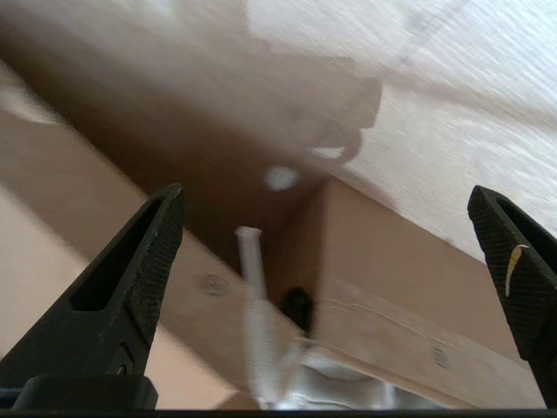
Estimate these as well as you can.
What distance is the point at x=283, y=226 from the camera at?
0.318m
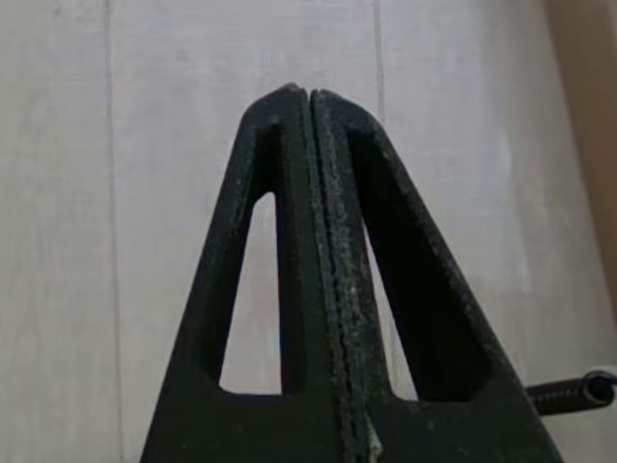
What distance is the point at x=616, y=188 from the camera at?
0.632m
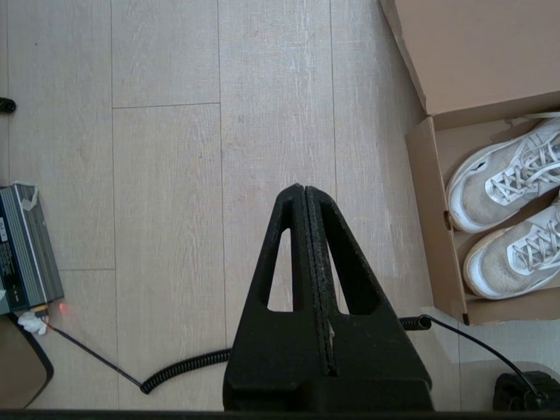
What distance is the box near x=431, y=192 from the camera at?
0.594m
